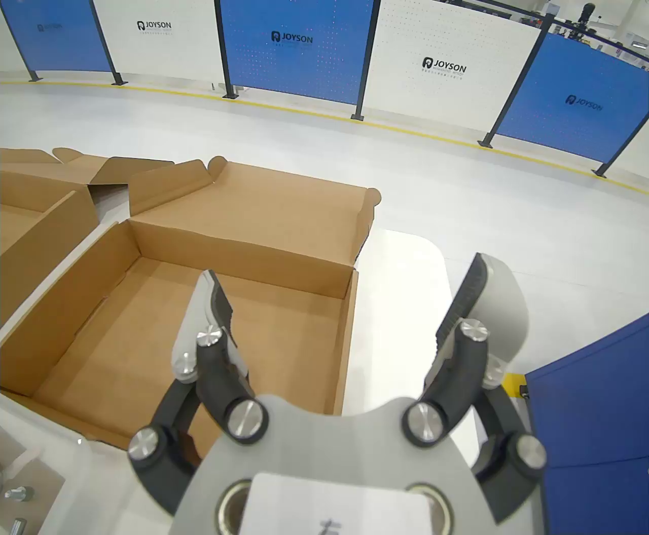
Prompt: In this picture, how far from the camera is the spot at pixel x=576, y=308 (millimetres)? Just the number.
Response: 1364

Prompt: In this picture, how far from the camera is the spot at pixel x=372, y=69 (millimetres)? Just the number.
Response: 2407

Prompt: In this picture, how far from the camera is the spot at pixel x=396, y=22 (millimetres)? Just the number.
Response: 2078

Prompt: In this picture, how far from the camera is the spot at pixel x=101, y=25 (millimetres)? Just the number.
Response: 2267

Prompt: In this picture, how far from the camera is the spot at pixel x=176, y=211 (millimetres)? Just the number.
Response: 342

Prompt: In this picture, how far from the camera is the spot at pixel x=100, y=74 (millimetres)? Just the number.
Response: 2690

